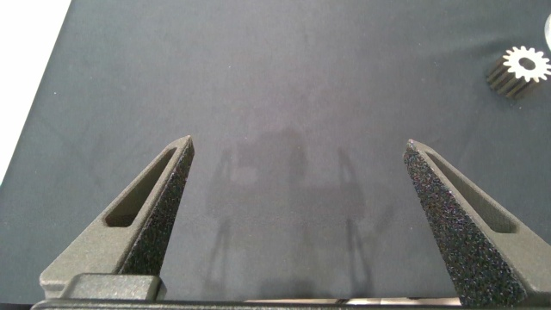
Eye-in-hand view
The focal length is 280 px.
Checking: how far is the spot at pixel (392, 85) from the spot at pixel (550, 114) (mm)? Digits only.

148

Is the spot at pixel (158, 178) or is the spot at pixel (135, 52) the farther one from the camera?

spot at pixel (135, 52)

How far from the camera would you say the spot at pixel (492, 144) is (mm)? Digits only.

255

